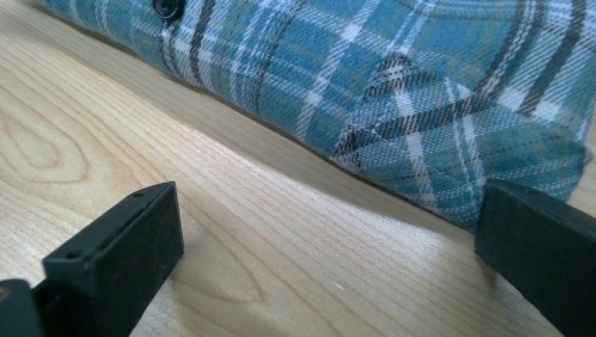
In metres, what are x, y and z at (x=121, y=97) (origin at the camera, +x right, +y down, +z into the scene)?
(-0.071, -0.029, 0.123)

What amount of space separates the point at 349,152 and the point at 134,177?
0.246 ft

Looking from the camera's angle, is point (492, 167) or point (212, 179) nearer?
point (492, 167)

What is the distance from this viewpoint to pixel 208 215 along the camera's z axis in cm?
10.1

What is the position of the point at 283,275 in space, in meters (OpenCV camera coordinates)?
(-0.004, 0.032, 0.092)

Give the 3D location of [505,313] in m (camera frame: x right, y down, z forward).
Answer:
(0.056, 0.039, 0.082)

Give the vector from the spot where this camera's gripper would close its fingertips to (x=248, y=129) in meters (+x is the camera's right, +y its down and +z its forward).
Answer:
(-0.027, -0.023, 0.004)

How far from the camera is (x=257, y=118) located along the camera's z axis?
0.388ft

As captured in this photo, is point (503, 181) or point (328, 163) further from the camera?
point (328, 163)

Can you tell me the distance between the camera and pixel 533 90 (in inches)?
3.27

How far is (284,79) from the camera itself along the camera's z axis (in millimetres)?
92

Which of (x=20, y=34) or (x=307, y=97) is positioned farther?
(x=20, y=34)

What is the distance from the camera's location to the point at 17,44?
138 millimetres

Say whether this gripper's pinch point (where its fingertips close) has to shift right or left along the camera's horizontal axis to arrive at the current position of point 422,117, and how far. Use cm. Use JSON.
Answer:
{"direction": "right", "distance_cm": 2.6}

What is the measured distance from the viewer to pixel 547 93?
0.082m

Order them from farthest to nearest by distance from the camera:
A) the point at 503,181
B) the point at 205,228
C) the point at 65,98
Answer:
1. the point at 65,98
2. the point at 205,228
3. the point at 503,181

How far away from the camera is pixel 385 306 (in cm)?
8.8

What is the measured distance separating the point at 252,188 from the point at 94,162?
2.32 inches

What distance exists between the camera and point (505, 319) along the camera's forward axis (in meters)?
0.081

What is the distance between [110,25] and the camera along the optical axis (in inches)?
4.52

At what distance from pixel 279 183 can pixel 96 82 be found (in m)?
0.091

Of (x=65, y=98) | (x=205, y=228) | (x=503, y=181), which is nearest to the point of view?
(x=503, y=181)

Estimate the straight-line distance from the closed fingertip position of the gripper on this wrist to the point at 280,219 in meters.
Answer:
0.021

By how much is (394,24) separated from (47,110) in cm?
13.4

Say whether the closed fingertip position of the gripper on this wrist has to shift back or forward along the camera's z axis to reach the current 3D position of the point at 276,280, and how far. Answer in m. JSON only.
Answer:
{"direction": "back", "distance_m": 0.021}

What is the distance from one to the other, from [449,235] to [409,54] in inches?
2.27

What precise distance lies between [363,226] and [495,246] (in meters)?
0.036
